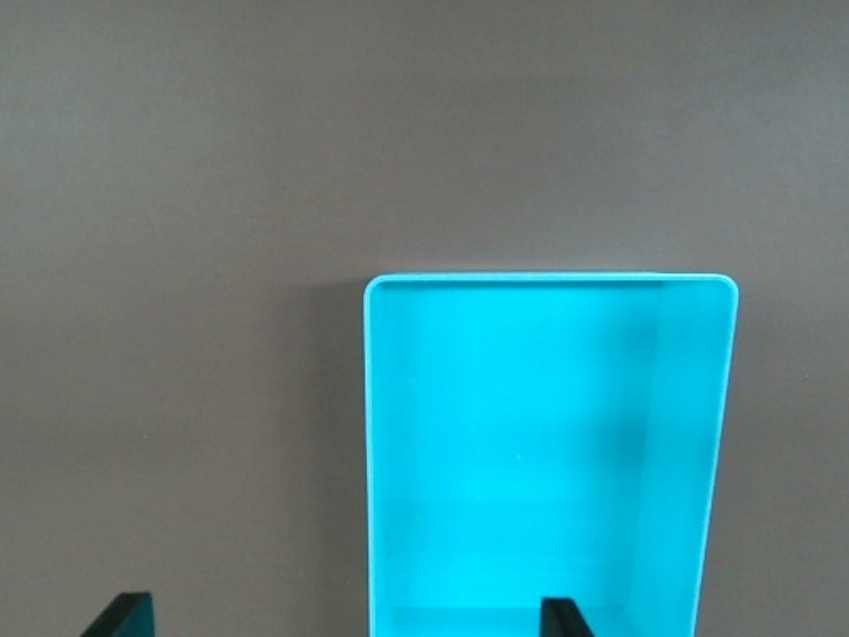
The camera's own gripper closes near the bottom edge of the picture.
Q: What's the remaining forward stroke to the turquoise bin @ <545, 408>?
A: 0.377 meters
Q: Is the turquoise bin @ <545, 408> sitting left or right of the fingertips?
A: Right
